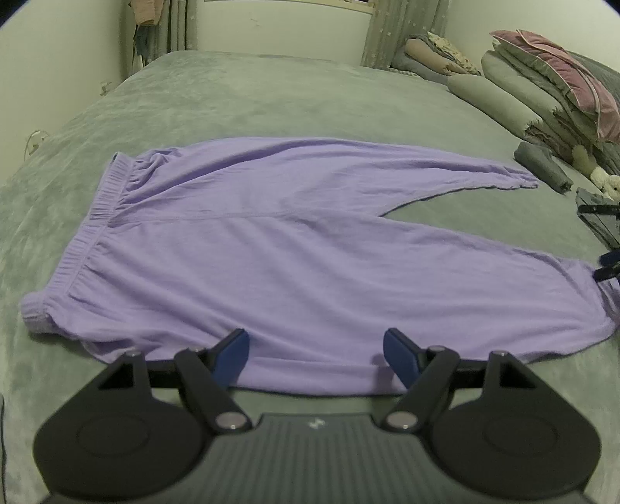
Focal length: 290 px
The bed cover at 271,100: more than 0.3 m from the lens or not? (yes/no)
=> Yes.
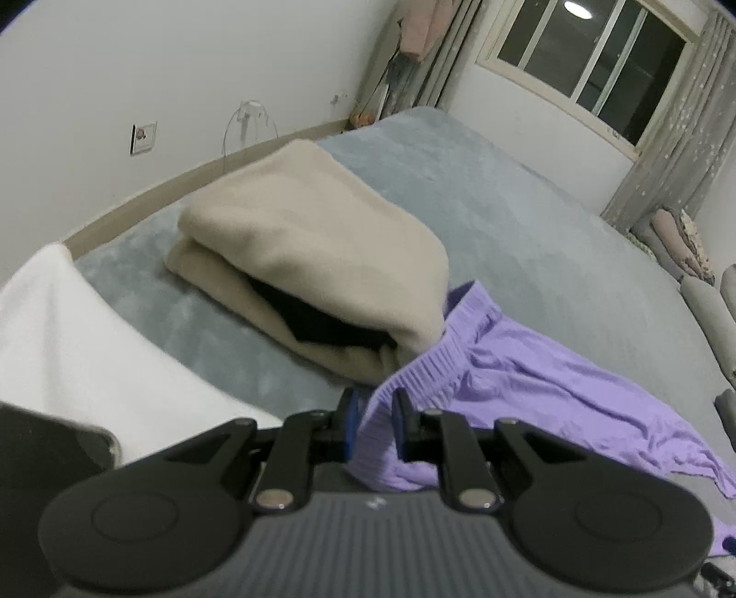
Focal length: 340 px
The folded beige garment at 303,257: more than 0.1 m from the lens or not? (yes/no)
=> Yes.
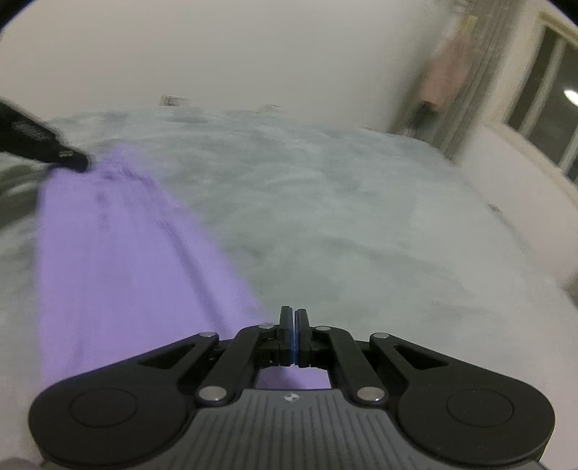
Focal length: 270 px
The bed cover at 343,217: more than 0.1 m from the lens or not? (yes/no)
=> Yes.
